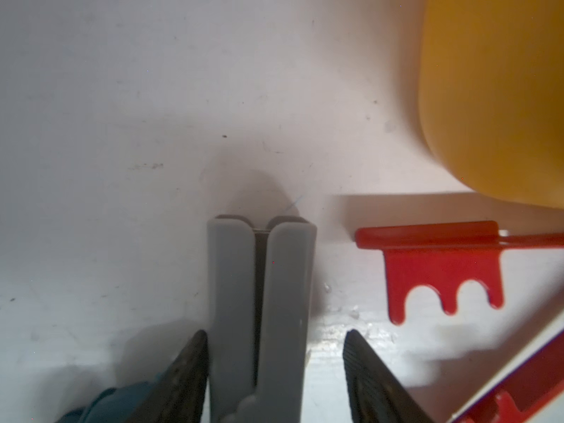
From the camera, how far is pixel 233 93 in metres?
0.097

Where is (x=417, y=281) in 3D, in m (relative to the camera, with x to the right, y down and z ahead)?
(0.048, 0.023, 0.086)

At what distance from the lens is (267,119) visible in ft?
0.326

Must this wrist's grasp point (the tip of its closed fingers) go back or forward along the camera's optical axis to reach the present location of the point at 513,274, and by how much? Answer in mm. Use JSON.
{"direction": "forward", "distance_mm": 24}

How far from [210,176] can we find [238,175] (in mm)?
12

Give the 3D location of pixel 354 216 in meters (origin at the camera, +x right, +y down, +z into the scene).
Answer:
(0.032, 0.002, 0.108)

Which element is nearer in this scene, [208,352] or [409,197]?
[208,352]

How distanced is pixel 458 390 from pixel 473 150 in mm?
114

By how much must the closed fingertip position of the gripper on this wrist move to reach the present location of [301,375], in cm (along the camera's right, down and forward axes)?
(0.9, 0.5, -1.2)

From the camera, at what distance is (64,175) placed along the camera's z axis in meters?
0.093

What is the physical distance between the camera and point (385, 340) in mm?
116

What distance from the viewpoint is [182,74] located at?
9.4 centimetres

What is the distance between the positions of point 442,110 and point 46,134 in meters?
0.151

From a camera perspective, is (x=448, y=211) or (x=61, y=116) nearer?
(x=61, y=116)

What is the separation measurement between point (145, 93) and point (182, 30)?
2.8 centimetres

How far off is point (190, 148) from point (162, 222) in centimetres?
3.1

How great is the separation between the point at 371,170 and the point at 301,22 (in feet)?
0.214

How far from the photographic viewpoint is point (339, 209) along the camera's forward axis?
0.107 metres

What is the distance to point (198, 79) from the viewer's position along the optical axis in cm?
9.5

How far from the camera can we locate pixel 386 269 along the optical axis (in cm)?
8.5

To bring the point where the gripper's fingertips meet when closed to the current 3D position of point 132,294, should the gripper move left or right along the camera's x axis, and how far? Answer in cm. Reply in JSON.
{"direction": "left", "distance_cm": 6.2}

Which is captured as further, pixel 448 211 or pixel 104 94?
pixel 448 211

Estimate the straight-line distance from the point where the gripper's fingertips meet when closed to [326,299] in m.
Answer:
0.029

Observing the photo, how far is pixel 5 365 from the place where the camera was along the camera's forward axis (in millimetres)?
97

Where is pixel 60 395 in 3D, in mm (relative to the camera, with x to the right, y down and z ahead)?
(-95, 74, 100)
